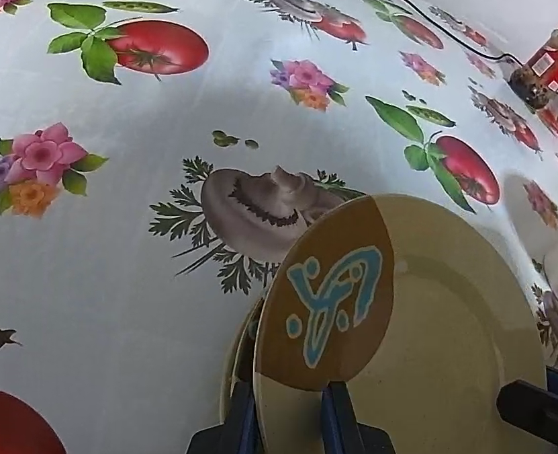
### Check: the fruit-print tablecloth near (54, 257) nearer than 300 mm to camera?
yes

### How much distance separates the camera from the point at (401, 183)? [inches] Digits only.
10.0

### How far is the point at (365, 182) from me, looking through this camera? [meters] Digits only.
0.241

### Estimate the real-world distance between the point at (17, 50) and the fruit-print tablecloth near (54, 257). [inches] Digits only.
6.0

